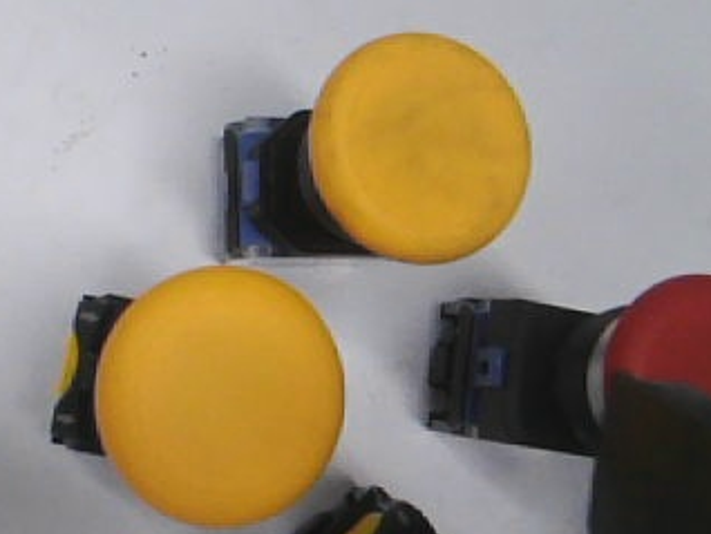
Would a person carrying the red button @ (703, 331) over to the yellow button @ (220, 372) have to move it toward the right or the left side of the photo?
left
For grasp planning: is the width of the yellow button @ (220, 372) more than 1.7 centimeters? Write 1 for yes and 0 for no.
1
